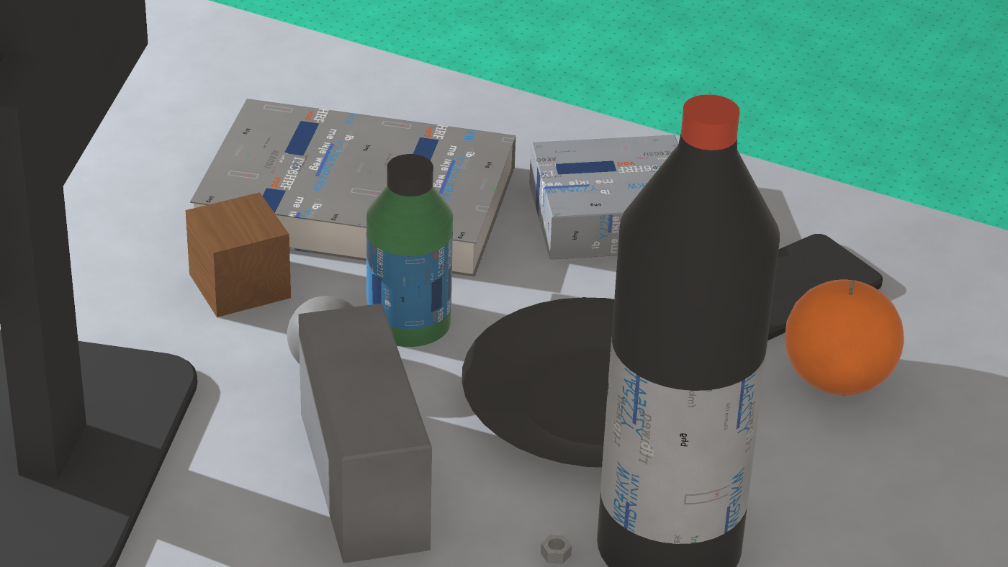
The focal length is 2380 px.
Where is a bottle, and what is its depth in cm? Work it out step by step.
Location: (410, 252)
Edges: (409, 154), (409, 346)
Size in the image = 346 − 154 = 192 px
Real size ≈ 13.3 cm
Depth = focal length × real size / size in the image = 2380 × 13.3 / 192 = 164.9 cm
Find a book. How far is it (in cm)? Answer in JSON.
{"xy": [348, 173], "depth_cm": 170.0}
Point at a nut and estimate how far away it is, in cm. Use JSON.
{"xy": [556, 544], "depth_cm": 143.3}
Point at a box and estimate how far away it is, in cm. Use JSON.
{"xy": [590, 189], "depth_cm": 167.9}
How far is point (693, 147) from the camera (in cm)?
125.7
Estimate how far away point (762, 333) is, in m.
1.318
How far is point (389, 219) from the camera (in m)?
1.538
